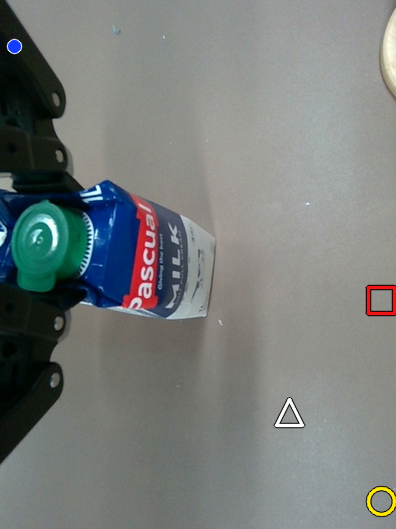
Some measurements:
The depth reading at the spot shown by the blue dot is 9.0 cm.
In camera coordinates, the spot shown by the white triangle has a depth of 28.6 cm.
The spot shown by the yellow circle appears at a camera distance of 26.4 cm.
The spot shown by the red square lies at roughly 26.8 cm from the camera.
